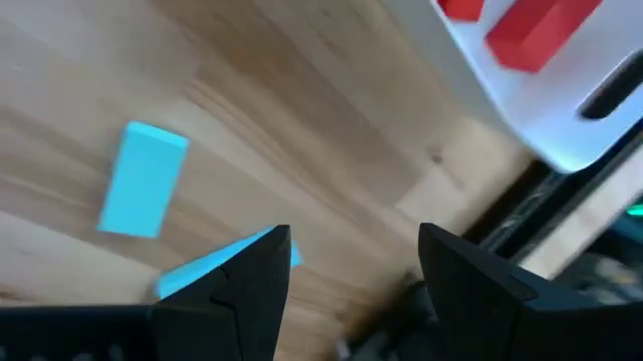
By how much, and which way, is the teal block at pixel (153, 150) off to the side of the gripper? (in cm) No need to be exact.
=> 10 cm left
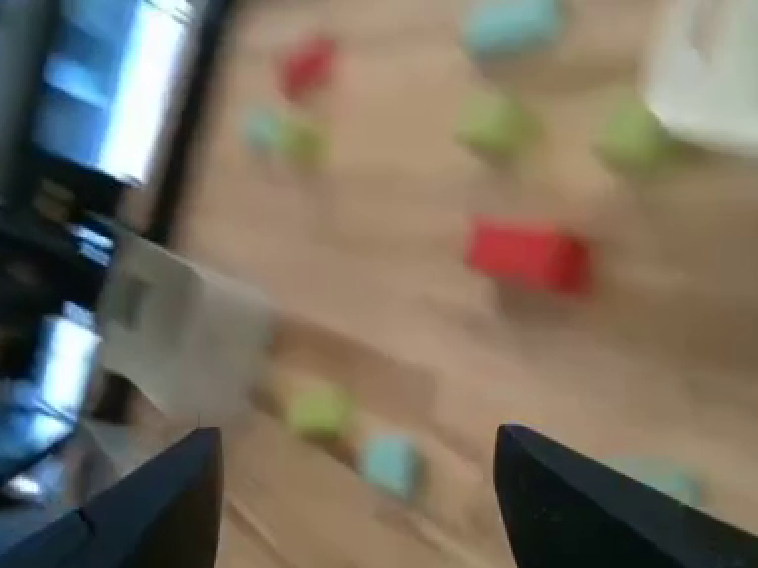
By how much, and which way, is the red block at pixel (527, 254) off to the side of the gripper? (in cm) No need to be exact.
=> 11 cm right
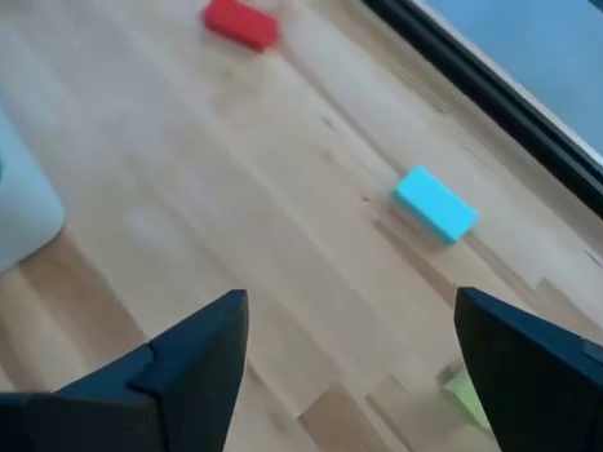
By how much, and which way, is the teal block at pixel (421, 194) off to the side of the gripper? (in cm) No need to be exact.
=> 7 cm right
